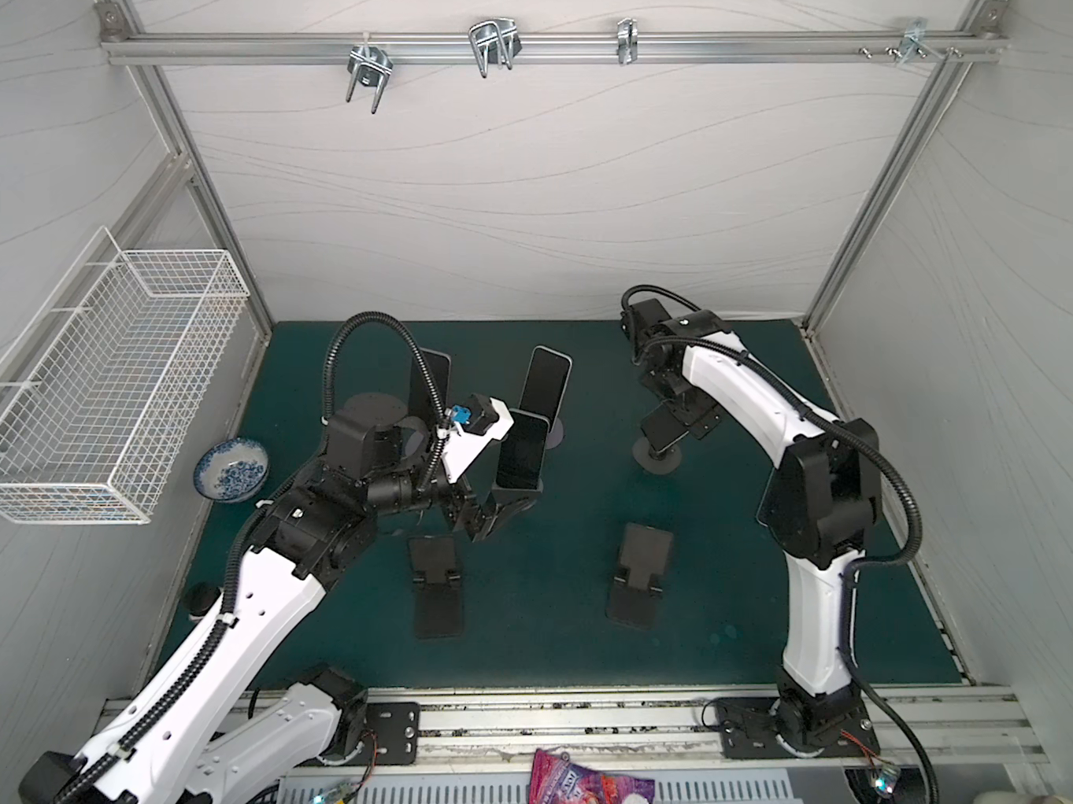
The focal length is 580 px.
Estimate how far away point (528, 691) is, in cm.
80.1
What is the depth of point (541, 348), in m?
0.971
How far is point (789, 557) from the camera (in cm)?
58.6
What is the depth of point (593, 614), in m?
0.855
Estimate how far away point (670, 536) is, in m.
0.810
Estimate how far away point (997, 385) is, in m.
0.811
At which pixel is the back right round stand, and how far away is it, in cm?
(664, 462), 103.1 cm
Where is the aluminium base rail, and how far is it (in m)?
(651, 728), 0.769 m
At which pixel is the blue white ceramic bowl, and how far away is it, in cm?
(242, 463), 99.8 cm
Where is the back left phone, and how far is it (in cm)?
(429, 382), 55.1 cm
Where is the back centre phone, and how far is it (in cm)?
(549, 373), 97.2 cm
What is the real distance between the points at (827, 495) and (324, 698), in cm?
57.1
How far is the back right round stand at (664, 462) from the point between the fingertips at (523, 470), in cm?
44.5
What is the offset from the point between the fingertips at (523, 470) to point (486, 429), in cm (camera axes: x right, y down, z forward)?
-3.6, -5.6, -9.9
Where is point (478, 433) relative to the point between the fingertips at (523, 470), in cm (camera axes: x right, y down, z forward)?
-4.5, -5.2, -9.8
